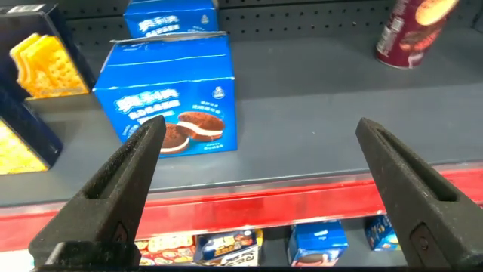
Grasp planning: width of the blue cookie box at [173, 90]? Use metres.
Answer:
0.104 m
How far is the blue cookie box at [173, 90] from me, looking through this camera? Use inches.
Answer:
7.5 in
